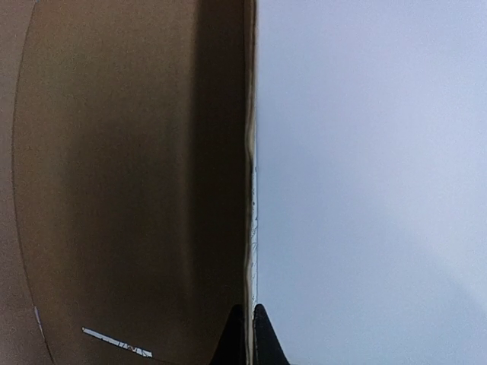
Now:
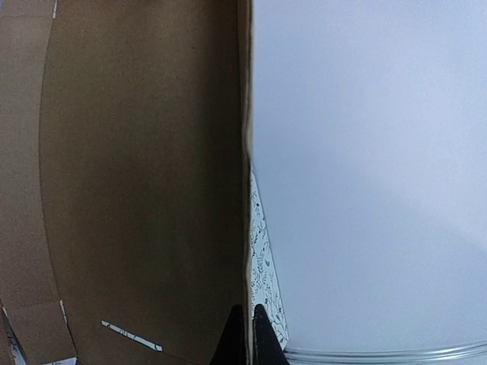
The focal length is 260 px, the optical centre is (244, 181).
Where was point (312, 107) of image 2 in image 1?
[329, 116]
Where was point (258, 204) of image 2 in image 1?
[254, 203]
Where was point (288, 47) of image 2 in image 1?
[317, 51]
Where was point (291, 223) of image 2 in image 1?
[282, 228]
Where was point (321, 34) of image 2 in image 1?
[353, 45]
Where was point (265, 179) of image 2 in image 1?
[265, 179]
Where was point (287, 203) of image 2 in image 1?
[283, 207]
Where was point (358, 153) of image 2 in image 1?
[365, 171]
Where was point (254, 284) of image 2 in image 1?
hidden
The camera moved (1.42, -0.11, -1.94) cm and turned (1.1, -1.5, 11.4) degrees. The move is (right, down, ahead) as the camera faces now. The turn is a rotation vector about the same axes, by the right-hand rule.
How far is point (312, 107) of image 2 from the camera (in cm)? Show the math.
Match in image 1: (329, 116)
Lens distortion: small
Corrected for the turn = (329, 116) rotated by (-1.1, 1.5, -11.4) degrees = (322, 105)
Parallax in x = 322 - 312 = 10 px
Pixels from centre = 322 - 244 = 78 px
Depth = (focal length × move right - pixels from centre × move ahead) / parallax = (260 × 1.42 - 78 × (-1.94)) / 10 = (369.2 - (-151.32)) / 10 = 520.52 / 10 = 52.1 cm
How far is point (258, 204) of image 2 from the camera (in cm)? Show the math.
Match in image 1: (254, 203)
Lens distortion: small
Corrected for the turn = (254, 203) rotated by (-1.1, 1.5, -11.4) degrees = (265, 205)
Parallax in x = 265 - 258 = 7 px, too small to triangulate
Depth ≈ 58.9 cm
